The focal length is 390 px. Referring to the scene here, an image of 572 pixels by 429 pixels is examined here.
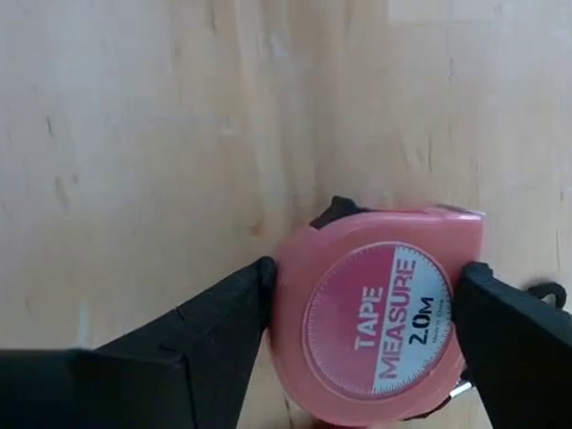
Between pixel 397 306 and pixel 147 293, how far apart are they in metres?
0.062

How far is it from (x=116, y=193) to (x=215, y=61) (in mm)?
38

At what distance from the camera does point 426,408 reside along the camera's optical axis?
3.93 inches

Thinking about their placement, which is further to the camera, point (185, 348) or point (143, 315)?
point (143, 315)

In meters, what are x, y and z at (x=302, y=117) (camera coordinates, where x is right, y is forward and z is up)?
(0.004, 0.097, 0.024)

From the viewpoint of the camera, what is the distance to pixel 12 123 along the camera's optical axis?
8.6 centimetres

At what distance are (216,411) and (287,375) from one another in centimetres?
2.7

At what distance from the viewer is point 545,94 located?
0.110 meters

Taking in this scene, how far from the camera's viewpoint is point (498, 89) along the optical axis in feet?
0.351

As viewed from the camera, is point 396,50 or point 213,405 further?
point 396,50

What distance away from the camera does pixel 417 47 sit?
0.329 feet

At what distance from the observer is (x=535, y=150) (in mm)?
113

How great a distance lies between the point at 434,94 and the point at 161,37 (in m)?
0.070

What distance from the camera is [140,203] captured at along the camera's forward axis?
0.093 metres

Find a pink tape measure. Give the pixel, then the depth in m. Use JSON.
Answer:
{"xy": [379, 315], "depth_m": 0.094}

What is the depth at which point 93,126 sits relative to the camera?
89 mm

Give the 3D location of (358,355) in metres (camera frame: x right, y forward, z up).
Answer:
(0.018, 0.095, -0.035)

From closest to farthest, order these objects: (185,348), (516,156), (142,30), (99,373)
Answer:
(99,373) < (185,348) < (142,30) < (516,156)
